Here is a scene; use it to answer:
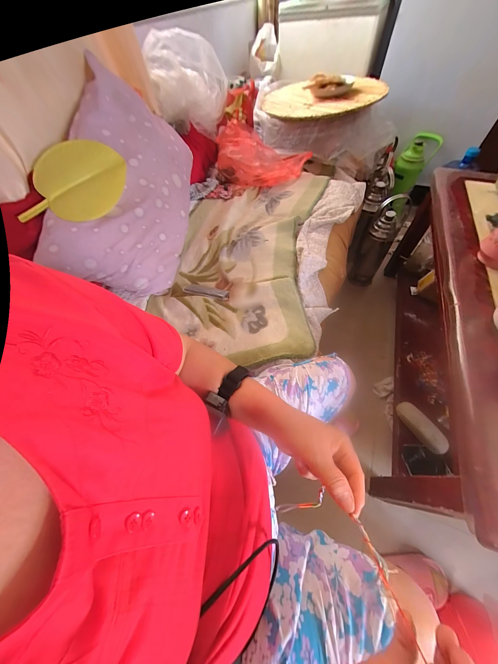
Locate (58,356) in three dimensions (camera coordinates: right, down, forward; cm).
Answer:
(-14.6, 1.9, 17.4)

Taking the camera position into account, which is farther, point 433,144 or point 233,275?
point 433,144

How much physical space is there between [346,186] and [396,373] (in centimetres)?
73.8

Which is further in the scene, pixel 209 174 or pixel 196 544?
pixel 209 174

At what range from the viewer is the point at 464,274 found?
0.596 metres

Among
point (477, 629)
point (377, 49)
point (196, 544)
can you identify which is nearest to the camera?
point (196, 544)

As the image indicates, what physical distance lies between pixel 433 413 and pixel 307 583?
64.0 centimetres

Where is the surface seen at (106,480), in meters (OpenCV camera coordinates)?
(-0.112, 0.117, 0.179)

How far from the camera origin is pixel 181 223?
0.783 metres

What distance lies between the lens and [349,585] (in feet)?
1.079

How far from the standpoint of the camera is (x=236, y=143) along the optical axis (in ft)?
3.072

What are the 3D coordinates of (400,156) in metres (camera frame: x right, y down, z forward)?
(0.851, -0.985, 1.277)

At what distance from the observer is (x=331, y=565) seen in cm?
35.1

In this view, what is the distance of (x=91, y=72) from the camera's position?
0.652 meters

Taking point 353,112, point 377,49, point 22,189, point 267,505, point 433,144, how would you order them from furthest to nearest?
point 377,49
point 433,144
point 353,112
point 22,189
point 267,505

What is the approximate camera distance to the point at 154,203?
2.259ft

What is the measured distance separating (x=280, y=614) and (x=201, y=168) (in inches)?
53.38

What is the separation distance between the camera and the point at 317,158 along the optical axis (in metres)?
0.999

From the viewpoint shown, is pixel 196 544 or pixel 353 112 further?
pixel 353 112

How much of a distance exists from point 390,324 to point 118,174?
3.804 feet

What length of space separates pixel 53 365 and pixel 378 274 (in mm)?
1437

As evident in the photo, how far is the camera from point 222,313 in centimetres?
65.6

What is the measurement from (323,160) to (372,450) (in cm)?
118.9
